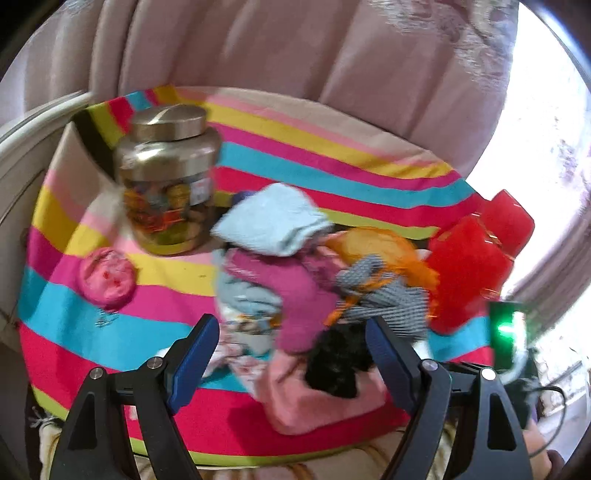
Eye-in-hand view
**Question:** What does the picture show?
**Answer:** A gripper reaches toward a pile of small, colourful clothes on a striped cloth, with a metal-lidded jar and red items nearby.

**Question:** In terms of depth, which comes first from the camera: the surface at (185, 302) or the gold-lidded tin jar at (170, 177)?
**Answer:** The gold-lidded tin jar at (170, 177)

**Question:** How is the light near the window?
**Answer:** Very bright and overexposed

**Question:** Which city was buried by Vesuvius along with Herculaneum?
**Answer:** Pompeii was buried by the eruption in AD 79.

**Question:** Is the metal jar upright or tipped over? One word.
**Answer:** Upright

